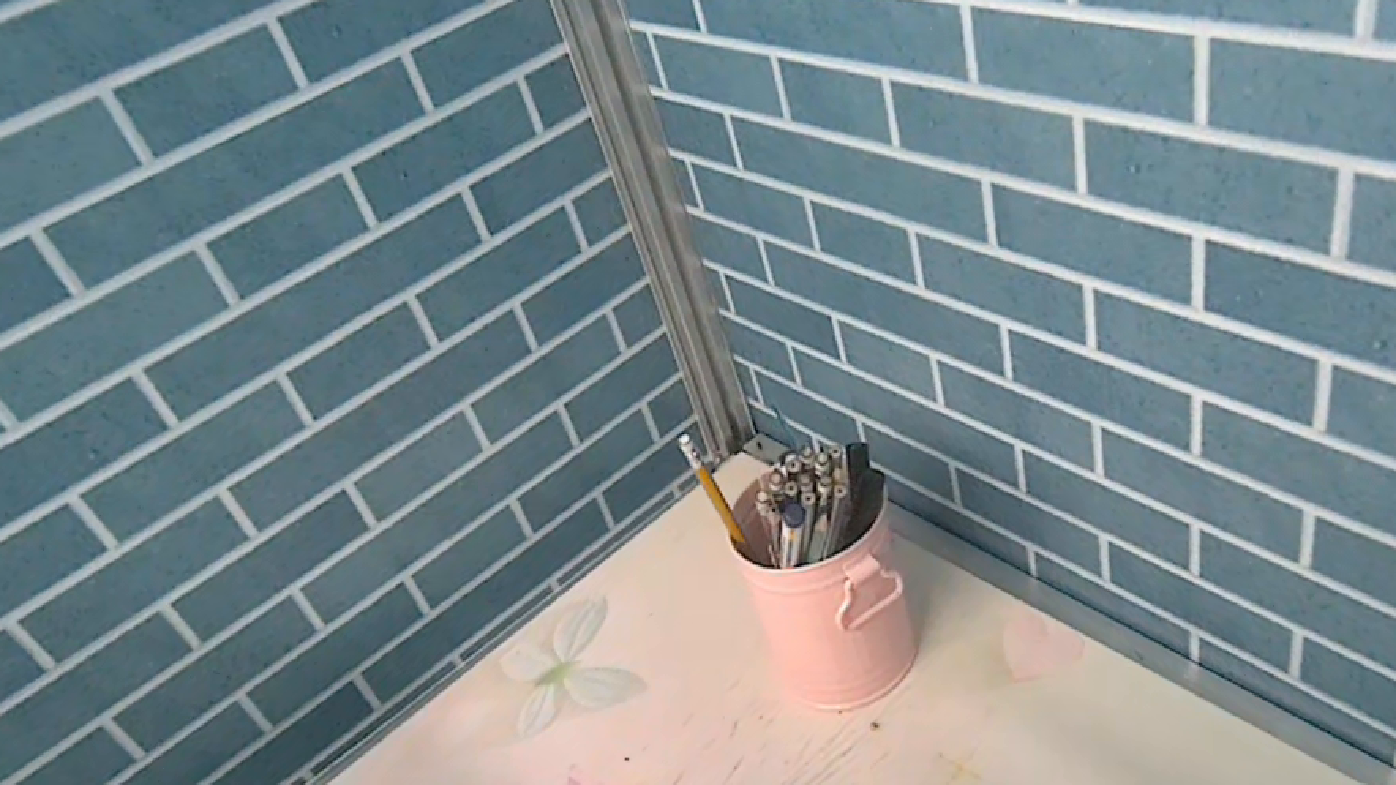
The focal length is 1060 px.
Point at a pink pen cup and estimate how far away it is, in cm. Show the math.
Position in the image: (837, 626)
Edge pixels: (766, 639), (905, 594)
Size in pixels = sqrt((905 - 766)^2 + (639 - 594)^2) = 146 px
True size: about 8.5 cm
Depth = focal length * true size / size in pixels = 1060 * 8.5 / 146 = 61.7 cm
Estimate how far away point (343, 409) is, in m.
0.687
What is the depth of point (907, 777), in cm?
61.8
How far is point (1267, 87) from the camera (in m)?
0.412
